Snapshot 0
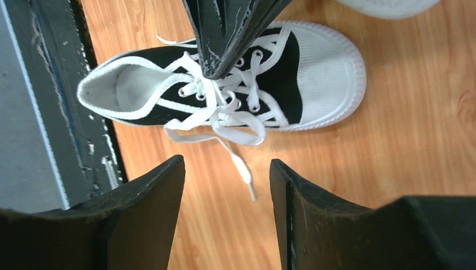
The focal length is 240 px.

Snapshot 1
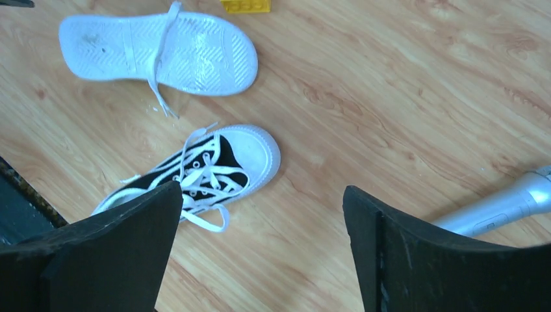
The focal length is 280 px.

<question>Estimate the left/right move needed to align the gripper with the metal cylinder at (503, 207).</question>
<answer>252mm to the right.</answer>
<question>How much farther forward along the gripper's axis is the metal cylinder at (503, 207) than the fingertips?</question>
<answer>64mm.</answer>
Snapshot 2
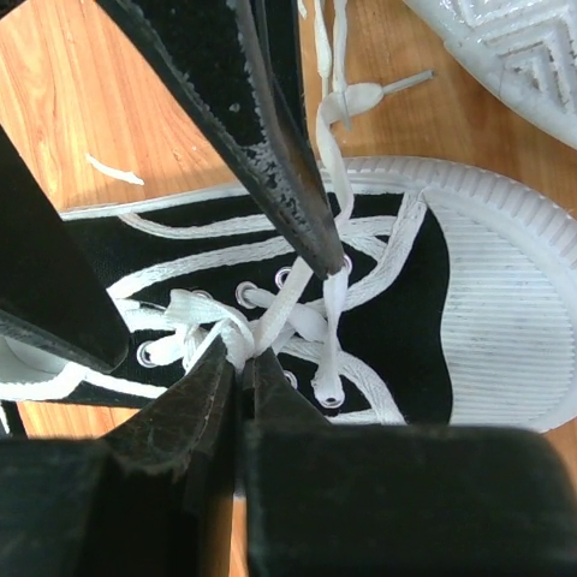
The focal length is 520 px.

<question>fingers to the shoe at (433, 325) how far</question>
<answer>58mm.</answer>
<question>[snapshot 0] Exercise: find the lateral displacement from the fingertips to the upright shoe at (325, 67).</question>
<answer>73mm to the right.</answer>
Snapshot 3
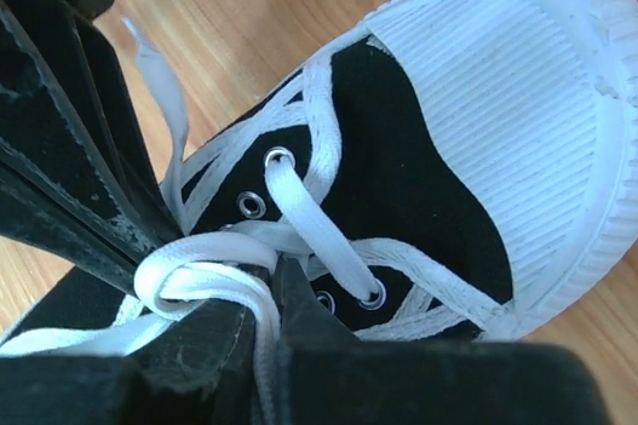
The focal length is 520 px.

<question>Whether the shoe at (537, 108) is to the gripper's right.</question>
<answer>Yep.</answer>
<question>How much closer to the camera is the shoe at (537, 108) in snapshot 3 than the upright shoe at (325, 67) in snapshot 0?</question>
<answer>67mm.</answer>
